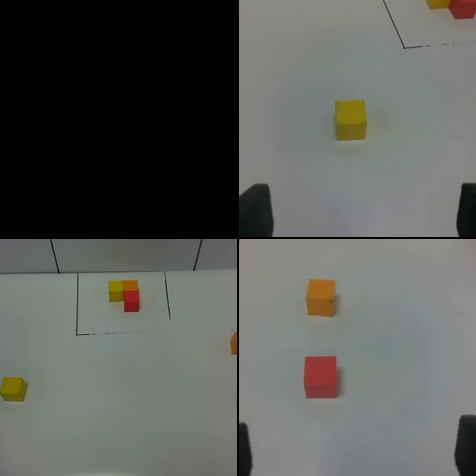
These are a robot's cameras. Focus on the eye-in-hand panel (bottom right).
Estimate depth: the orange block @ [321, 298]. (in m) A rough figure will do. 0.45 m
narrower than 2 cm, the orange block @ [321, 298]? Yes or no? no
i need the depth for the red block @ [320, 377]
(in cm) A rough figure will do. 37 cm
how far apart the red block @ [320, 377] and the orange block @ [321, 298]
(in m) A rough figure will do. 0.14 m
